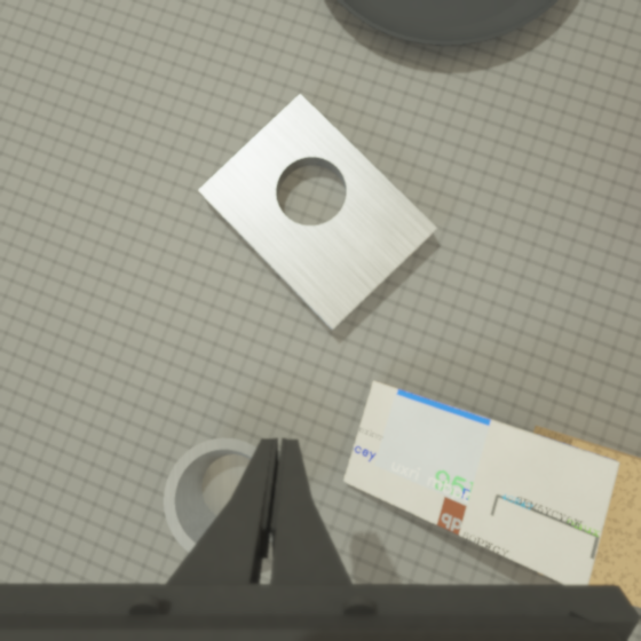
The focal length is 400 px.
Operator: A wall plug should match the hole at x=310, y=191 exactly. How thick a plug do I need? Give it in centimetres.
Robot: 3
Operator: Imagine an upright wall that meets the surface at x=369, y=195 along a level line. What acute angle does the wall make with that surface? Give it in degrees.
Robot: 90
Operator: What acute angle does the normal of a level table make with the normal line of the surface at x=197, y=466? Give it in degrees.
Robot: 67
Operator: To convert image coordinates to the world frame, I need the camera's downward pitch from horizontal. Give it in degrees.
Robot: 85
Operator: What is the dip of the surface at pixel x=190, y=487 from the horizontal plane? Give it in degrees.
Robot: 68
